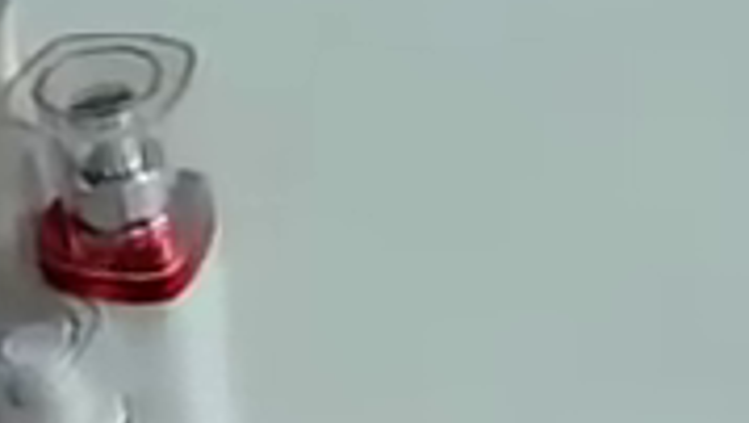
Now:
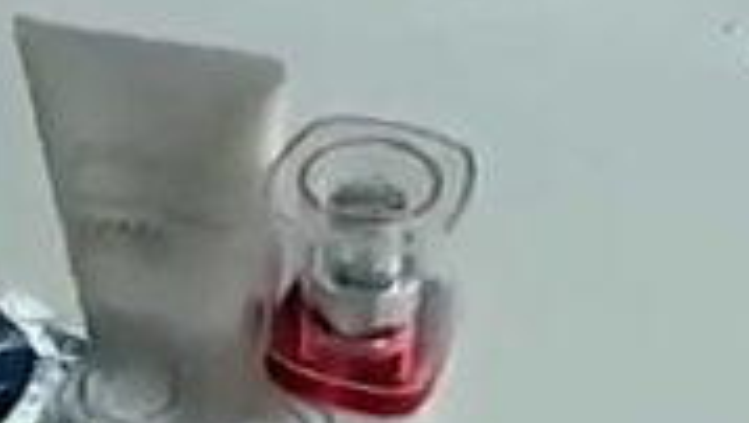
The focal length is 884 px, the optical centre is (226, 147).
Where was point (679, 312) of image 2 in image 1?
[505, 210]
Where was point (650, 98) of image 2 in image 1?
[471, 16]
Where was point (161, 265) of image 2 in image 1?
out of view
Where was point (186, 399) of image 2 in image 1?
out of view
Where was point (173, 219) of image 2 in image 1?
out of view
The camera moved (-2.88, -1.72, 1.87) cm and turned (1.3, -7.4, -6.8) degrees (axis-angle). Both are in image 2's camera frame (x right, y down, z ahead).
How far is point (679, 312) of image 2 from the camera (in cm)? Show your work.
Same point in image 1: (505, 210)
Lens distortion: too large to triangulate
Depth by eye: about 34.6 cm
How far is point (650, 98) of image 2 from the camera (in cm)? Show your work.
Same point in image 1: (471, 16)
Lens distortion: too large to triangulate
Depth by eye: about 49.4 cm
